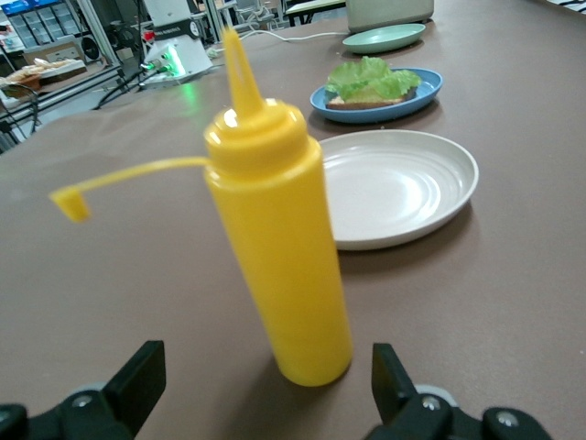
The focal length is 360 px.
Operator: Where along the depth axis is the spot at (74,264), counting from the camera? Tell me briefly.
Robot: About 33.8 centimeters from the camera.
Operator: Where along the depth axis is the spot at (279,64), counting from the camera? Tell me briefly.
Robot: About 93.8 centimeters from the camera.
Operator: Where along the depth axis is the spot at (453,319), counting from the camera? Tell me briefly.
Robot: About 21.7 centimeters from the camera.
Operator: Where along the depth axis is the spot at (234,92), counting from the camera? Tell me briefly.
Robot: About 12.3 centimeters from the camera.
